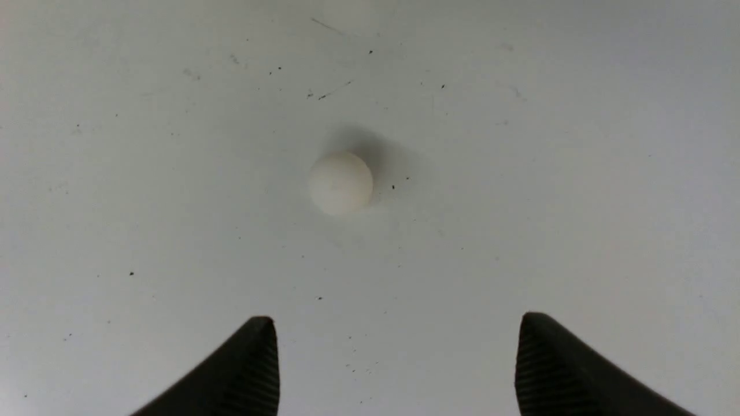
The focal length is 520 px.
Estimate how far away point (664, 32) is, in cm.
36.2
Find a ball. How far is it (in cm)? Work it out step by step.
Pixel: (339, 182)
Endpoints: (308, 191), (371, 174)
Size in pixels = sqrt((371 - 308)^2 + (191 - 174)^2) = 65 px
Physical size ≈ 4.3 cm
Distance = focal length * physical size / size in pixels = 520 * 4.3 / 65 = 34.4 cm
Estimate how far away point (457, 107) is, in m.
0.35
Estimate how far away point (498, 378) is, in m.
0.34
